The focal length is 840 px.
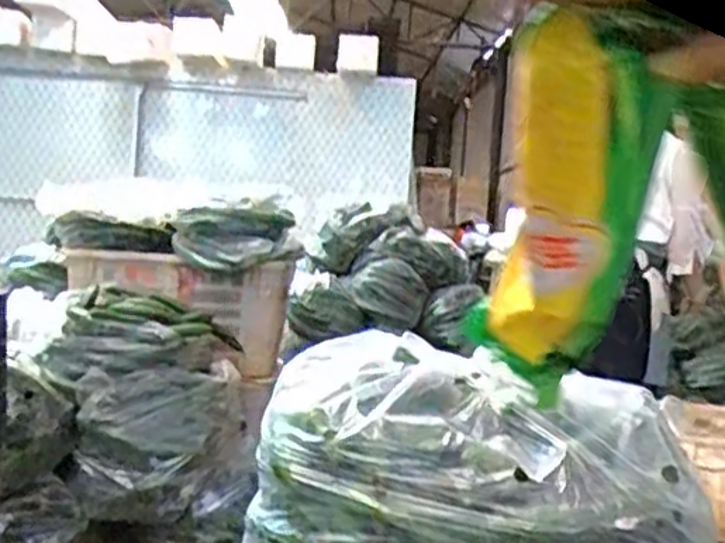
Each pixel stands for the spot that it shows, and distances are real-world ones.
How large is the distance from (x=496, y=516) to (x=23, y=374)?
1.280 m

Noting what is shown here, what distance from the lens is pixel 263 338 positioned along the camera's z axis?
87.27 inches

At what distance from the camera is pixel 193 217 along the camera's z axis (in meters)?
2.122

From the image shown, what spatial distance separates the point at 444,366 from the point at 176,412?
1144mm

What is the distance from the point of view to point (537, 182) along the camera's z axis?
0.917 feet

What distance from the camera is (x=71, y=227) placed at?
2.164m

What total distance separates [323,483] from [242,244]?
1.465m

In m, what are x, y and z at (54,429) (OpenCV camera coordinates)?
(-0.646, 0.332, 1.760)

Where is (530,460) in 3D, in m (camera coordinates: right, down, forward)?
(0.145, 0.164, 0.727)

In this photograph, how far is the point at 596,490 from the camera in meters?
0.697

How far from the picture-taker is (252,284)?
83.05 inches

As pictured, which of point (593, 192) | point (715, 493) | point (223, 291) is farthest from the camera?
point (715, 493)

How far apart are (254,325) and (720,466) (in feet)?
4.746

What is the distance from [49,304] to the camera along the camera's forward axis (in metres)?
2.201

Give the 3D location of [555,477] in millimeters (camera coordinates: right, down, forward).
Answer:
(161, 172, 700)

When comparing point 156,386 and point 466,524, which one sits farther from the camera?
point 156,386

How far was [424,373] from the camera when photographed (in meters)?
0.789

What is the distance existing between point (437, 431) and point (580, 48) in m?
0.552

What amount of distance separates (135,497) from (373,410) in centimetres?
122.9

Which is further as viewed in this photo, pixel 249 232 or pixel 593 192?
pixel 249 232

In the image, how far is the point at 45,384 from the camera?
5.689 ft

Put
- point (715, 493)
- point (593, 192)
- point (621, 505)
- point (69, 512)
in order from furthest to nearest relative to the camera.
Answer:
point (715, 493)
point (69, 512)
point (621, 505)
point (593, 192)
